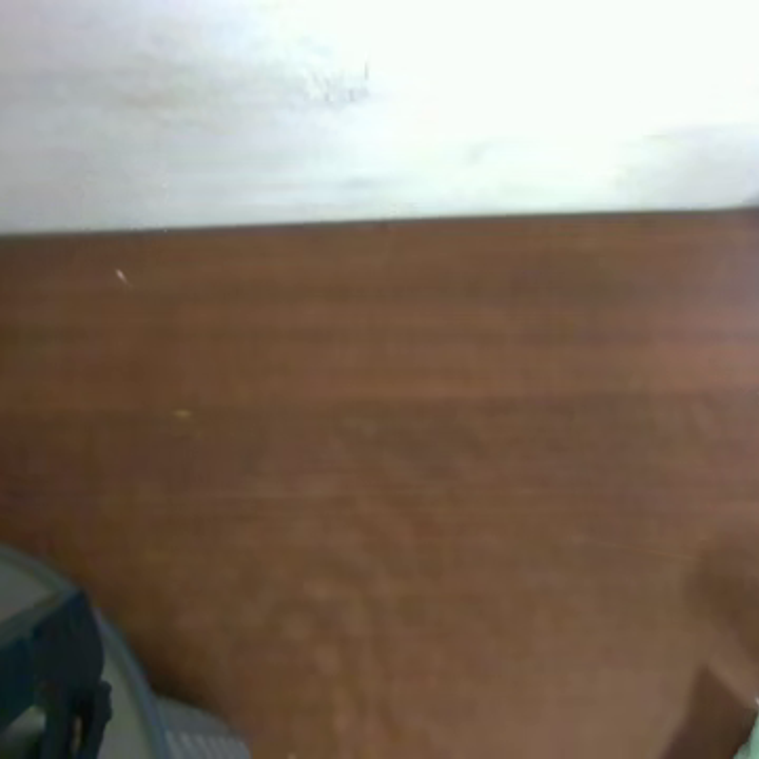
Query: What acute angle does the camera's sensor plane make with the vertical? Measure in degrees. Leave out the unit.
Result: 65
